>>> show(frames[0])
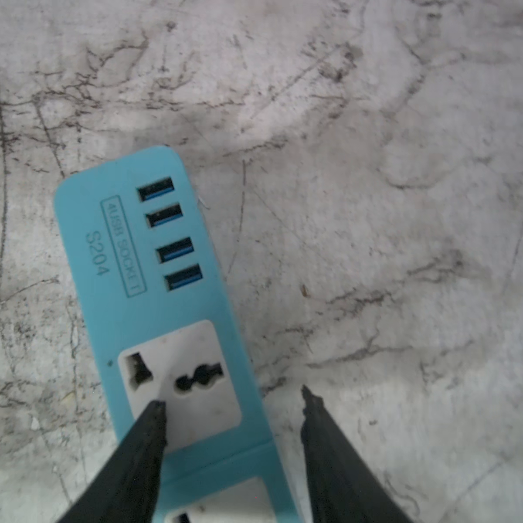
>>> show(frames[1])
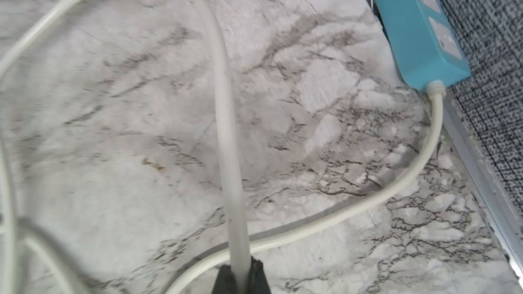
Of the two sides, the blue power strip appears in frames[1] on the right.
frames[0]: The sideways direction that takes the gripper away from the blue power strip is right.
